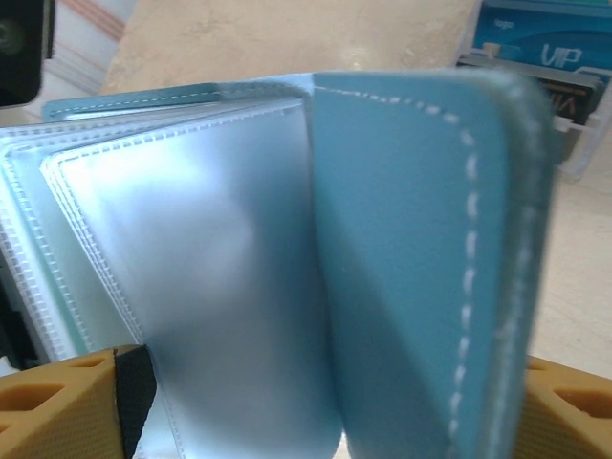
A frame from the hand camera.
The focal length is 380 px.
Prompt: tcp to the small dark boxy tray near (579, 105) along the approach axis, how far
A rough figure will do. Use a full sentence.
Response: Moving straight along its axis, the tool tip reaches the level of the small dark boxy tray near (579, 105) after 0.17 m.

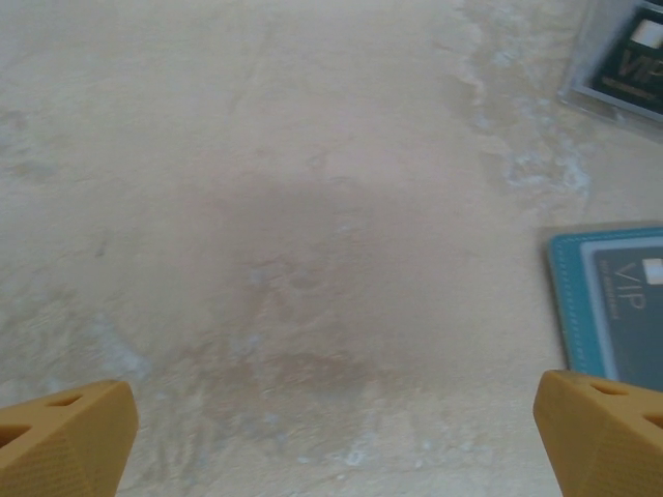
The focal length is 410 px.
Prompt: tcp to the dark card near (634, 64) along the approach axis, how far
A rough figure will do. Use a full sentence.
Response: Moving straight along its axis, the tool tip reaches the level of the dark card near (634, 64) after 0.13 m.

